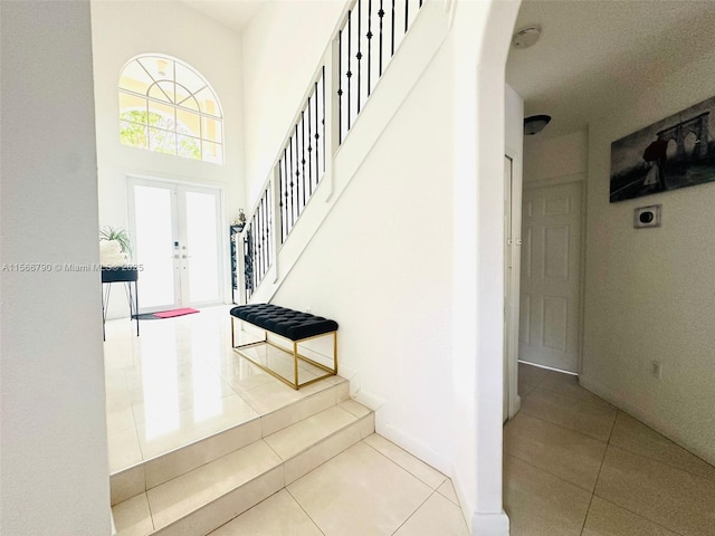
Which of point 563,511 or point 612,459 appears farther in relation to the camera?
point 612,459

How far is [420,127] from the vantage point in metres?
1.67

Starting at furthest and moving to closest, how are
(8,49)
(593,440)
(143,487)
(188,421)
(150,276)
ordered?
(150,276) > (593,440) > (188,421) > (143,487) > (8,49)

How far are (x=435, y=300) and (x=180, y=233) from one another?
182 inches

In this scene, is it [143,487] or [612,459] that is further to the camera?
[612,459]

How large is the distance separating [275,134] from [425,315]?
4.29m

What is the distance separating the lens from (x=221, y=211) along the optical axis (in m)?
5.15

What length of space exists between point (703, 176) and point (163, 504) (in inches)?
137

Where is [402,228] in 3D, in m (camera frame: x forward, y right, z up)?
(1.79, 0.29, 0.25)

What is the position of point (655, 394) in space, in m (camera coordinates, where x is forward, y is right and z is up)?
(2.08, 2.19, -0.93)

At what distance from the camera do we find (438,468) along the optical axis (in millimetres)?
1660

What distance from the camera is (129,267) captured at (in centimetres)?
313

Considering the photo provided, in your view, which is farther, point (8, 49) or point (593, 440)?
point (593, 440)

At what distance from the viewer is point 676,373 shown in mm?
1955

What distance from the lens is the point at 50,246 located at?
91cm

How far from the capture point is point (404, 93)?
5.66ft

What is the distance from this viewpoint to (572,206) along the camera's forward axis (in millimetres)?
2928

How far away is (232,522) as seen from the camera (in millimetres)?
1335

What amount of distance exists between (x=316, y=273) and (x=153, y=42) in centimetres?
481

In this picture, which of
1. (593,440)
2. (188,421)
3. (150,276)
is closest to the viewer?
(188,421)

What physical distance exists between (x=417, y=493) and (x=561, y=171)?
10.5ft

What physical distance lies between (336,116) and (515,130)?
1366 mm

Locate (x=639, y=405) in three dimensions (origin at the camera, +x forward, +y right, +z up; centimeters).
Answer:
(219, 218, -107)
